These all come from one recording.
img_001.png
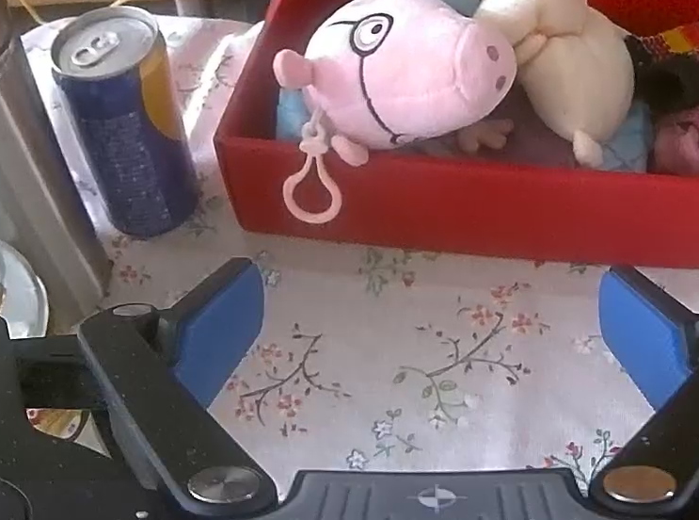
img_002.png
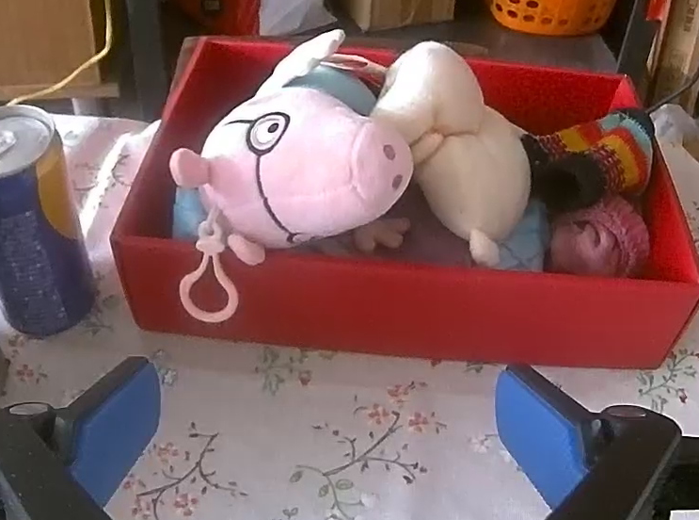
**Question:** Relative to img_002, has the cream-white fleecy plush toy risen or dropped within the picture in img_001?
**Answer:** risen

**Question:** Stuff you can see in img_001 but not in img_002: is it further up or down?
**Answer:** down

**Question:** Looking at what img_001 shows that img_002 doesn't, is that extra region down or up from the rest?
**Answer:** down

